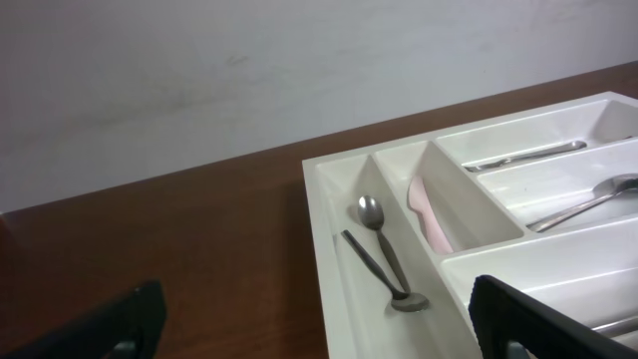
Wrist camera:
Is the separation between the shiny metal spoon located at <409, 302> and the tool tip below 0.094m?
no

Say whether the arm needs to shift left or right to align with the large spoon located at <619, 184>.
right

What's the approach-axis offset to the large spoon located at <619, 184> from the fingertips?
0.236m

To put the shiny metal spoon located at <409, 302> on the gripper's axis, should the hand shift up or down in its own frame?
down

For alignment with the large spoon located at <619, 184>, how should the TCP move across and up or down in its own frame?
0.320m to the right, 0.083m down

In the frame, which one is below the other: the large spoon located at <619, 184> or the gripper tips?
the gripper tips

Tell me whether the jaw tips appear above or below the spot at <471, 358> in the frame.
above

